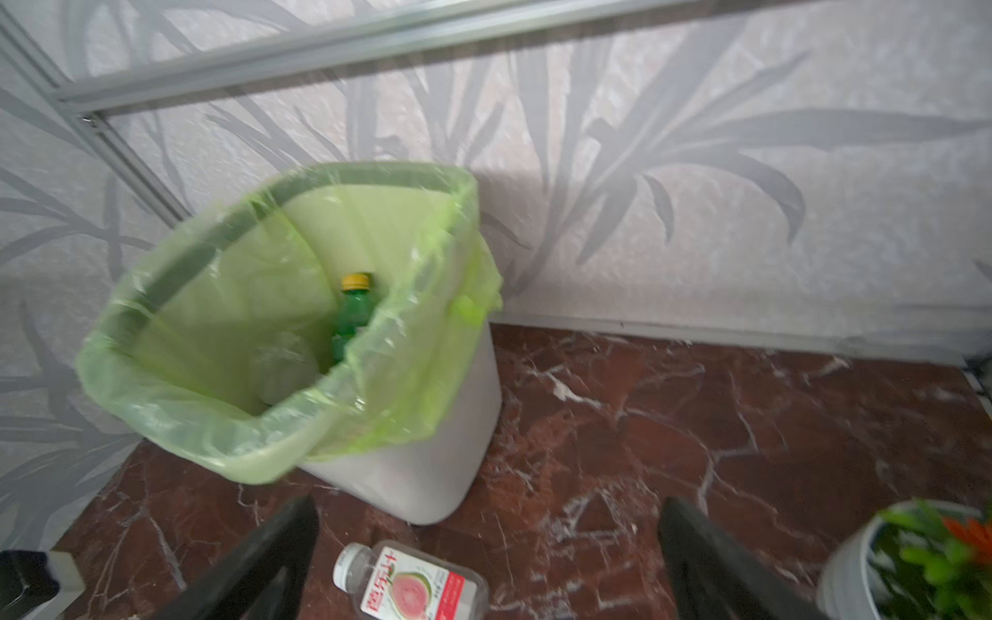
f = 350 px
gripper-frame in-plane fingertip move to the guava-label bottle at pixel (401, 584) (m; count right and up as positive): (-0.076, -0.284)
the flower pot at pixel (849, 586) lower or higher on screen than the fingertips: lower
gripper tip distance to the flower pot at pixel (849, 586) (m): 0.320
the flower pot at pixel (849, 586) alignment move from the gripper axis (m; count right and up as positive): (0.255, -0.179)
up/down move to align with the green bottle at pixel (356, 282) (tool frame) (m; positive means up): -0.074
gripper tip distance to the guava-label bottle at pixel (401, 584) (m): 0.321
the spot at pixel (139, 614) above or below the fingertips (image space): below
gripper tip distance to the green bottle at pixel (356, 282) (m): 0.376
